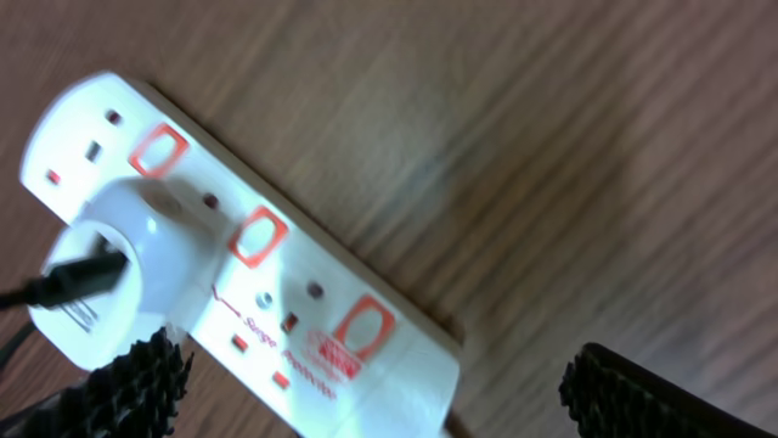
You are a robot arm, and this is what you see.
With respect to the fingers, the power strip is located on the left.
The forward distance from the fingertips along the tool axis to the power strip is 4 cm.
